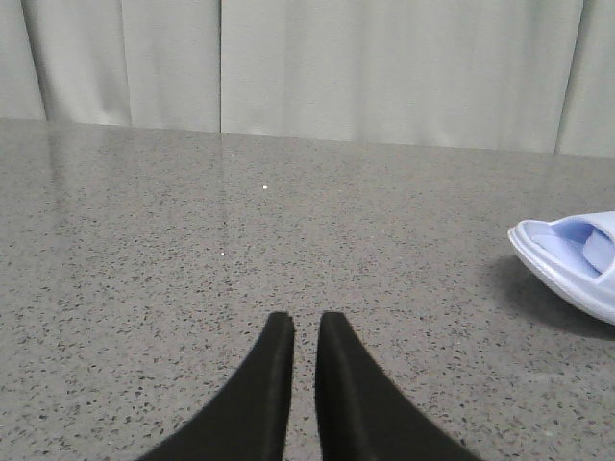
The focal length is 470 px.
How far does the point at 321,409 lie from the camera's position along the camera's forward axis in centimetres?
10.0

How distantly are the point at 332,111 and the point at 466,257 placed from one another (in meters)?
0.326

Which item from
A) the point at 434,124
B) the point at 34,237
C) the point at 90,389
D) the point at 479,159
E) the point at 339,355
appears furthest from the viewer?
the point at 434,124

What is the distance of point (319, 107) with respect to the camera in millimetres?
611

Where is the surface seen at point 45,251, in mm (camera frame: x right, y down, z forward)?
(-178, 27, 324)

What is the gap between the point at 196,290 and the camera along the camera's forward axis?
0.949 ft

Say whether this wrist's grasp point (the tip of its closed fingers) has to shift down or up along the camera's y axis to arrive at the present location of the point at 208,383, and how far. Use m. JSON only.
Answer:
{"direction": "down", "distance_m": 0.046}

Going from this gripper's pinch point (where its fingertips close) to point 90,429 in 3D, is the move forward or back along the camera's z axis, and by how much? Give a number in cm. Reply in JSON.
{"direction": "forward", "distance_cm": 7.8}

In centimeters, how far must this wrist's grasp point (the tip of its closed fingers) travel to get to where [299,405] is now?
10.8

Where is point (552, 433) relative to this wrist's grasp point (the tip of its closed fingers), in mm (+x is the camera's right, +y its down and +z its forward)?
(104, 62, 87)

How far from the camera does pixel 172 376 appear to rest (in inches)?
8.77

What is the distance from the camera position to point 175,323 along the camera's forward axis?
0.259 metres

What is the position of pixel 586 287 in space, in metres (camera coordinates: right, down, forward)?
(0.150, 0.041, 0.258)

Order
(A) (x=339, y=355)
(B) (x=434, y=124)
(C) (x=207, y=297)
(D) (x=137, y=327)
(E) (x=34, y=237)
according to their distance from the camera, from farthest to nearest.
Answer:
(B) (x=434, y=124) → (E) (x=34, y=237) → (C) (x=207, y=297) → (D) (x=137, y=327) → (A) (x=339, y=355)

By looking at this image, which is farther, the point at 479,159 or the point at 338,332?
the point at 479,159

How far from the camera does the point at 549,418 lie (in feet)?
0.693

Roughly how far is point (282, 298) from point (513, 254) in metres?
0.181

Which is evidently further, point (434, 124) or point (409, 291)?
point (434, 124)

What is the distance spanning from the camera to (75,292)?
28.2 centimetres

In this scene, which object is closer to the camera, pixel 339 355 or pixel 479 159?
pixel 339 355

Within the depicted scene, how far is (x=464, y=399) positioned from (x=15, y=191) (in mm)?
397

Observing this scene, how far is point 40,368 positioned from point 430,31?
530 mm

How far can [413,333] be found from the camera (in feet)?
0.854

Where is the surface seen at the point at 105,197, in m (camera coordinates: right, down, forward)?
(-0.177, -0.012, 0.416)

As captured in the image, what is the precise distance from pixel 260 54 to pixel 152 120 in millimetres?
169

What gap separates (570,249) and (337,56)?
38.7cm

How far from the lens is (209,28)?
0.576 meters
